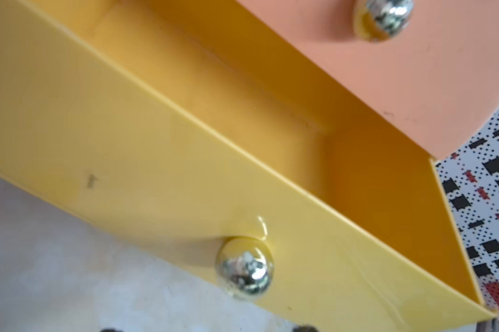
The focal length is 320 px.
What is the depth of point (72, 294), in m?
0.212
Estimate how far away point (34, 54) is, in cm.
8.2
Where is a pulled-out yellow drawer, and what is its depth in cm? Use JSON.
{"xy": [145, 108], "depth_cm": 8.6}
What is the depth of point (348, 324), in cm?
15.5
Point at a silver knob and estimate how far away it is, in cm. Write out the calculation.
Location: (242, 260)
Endpoints: (216, 265), (273, 270)
Size in pixels = sqrt((273 - 216)**2 + (270 - 265)**2) = 57 px
True size ~ 2.1 cm
Distance from the camera = focal length * true size / size in pixels = 320 * 2.1 / 57 = 11.8 cm
